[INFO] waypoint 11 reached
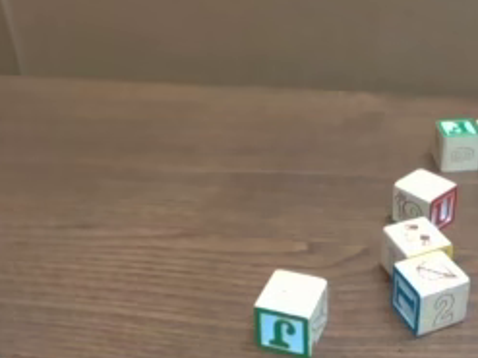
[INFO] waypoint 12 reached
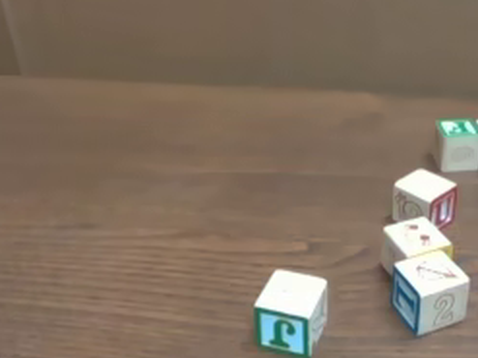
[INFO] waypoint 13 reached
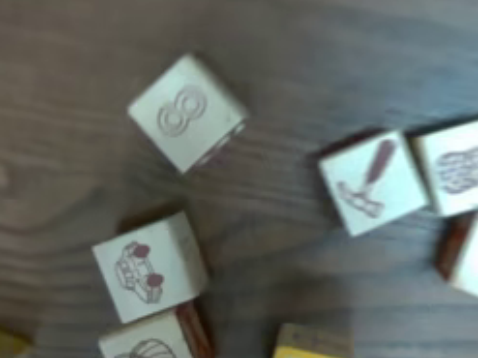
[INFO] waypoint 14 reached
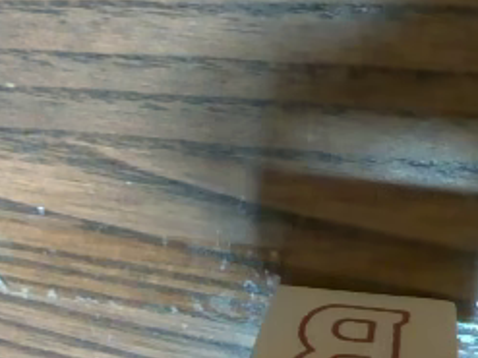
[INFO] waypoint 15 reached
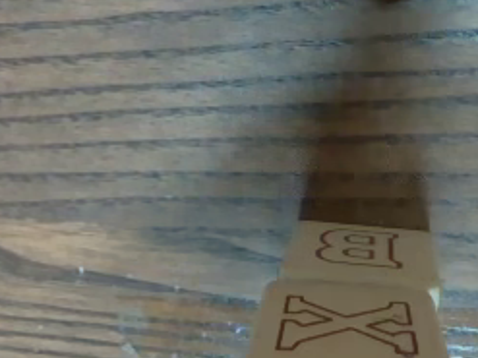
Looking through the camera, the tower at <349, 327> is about 93 millimeters away.
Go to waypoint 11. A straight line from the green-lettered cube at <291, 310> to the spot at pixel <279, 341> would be 23 millimeters long.
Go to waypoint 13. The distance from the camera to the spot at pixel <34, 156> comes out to 269 millimeters.
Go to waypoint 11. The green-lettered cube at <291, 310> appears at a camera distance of 311 millimeters.
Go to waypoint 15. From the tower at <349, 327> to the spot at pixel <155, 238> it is 72 millimeters.
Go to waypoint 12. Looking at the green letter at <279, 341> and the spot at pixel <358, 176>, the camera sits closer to the green letter at <279, 341>.
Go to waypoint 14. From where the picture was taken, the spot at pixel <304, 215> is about 102 millimeters away.
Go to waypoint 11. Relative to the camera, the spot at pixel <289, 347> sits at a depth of 323 millimeters.
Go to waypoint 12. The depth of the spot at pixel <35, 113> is 625 millimeters.
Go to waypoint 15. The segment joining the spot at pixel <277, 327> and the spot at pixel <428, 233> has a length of 56 millimeters.
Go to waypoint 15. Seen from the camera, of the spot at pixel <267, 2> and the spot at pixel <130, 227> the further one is the spot at pixel <130, 227>.
